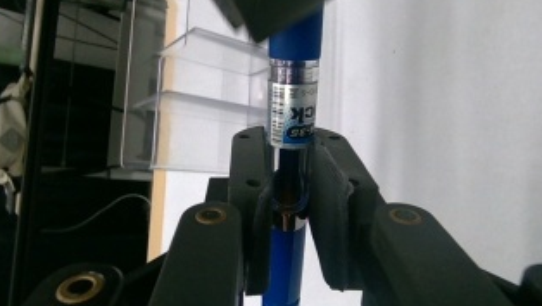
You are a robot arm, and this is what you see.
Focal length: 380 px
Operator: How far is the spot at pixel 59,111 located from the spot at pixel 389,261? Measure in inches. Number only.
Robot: 68.1
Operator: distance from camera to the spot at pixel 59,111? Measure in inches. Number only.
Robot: 60.3
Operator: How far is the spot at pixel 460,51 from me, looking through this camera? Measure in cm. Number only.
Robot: 17.9
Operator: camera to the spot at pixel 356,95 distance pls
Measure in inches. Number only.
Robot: 8.9
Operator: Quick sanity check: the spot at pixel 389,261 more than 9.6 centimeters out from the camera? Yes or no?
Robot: No
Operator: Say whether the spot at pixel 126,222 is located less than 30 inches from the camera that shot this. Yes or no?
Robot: No
